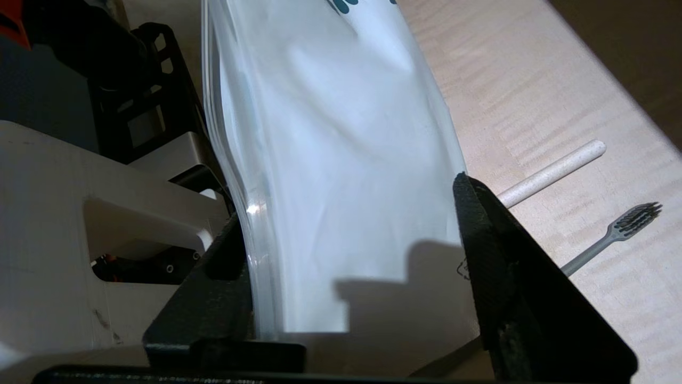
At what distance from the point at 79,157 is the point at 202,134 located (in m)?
0.224

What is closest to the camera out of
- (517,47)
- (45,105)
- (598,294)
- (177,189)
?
(598,294)

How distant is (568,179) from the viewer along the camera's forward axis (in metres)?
0.215

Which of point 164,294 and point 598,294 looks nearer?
point 598,294

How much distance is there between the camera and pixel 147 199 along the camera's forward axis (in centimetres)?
29.4

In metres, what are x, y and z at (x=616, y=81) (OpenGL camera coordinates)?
(0.177, 0.069, -0.222)

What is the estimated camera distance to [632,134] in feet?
0.692

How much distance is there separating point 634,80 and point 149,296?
0.353 m

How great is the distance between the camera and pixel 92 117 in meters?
0.507

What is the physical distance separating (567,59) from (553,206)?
104 millimetres

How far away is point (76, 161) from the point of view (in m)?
0.237

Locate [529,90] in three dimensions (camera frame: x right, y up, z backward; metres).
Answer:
(0.129, 0.067, -0.237)

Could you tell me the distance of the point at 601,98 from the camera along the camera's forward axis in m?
0.222

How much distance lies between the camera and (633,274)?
0.629 ft

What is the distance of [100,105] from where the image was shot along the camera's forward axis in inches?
19.94

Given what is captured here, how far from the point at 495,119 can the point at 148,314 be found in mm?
273

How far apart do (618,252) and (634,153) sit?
0.202 feet

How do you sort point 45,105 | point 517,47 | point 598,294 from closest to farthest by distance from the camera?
point 598,294
point 517,47
point 45,105

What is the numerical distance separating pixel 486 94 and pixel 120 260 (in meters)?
0.421

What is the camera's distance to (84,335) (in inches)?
7.29

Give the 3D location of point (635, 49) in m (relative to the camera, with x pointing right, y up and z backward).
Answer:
(0.190, 0.089, -0.223)

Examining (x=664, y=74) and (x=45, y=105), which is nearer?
(x=664, y=74)

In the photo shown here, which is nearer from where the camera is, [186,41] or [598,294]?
[598,294]
